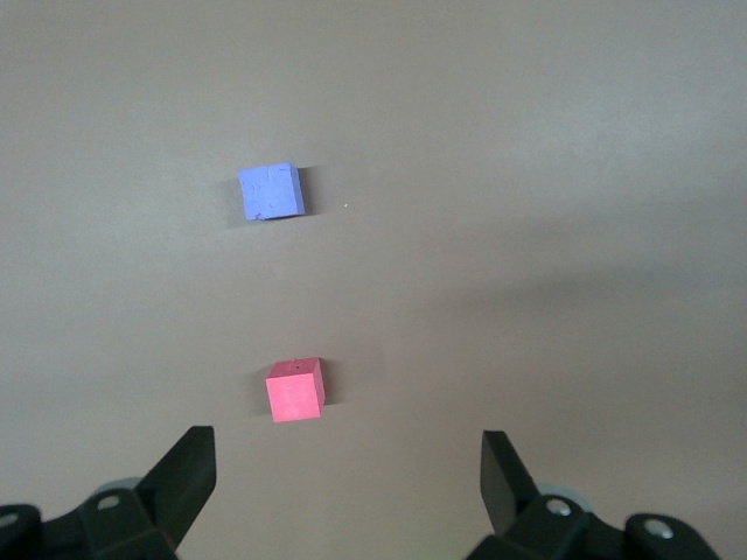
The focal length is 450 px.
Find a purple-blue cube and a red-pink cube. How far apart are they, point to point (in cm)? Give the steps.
Purple-blue cube: at (271, 187), depth ≈ 52.4 cm
Red-pink cube: at (294, 382), depth ≈ 56.1 cm
Difference across the image ≈ 23.5 cm
Depth difference = 56.1 - 52.4 = 3.7 cm
Distance = √(difference across the image² + depth difference²) = √(23.5² + 3.7²) = 23.8 cm
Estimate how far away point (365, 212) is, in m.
0.587
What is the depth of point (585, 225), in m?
0.593
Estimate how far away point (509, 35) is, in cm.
55.4
